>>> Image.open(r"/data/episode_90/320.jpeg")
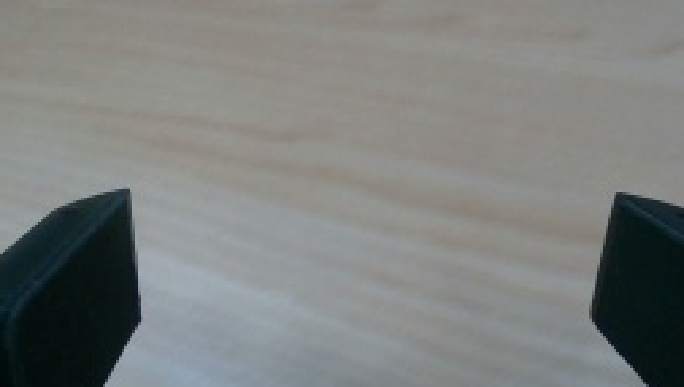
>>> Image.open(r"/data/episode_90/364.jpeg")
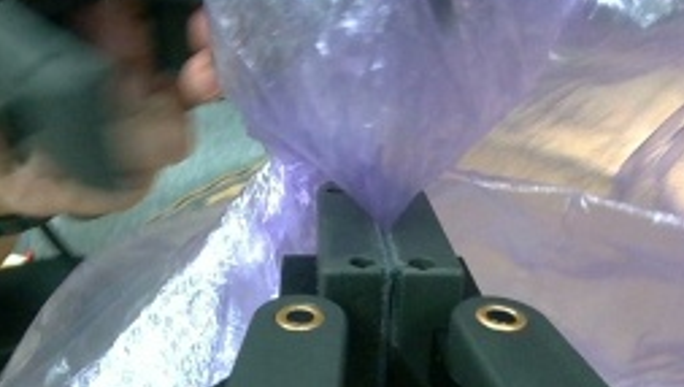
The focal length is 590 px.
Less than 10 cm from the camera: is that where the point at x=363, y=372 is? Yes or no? yes
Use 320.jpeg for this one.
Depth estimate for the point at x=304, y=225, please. about 16.3 cm
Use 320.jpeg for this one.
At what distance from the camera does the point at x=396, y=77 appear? about 21.6 cm
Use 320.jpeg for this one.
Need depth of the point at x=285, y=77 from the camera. about 21.6 cm
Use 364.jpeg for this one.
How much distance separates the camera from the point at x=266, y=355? about 6.5 cm
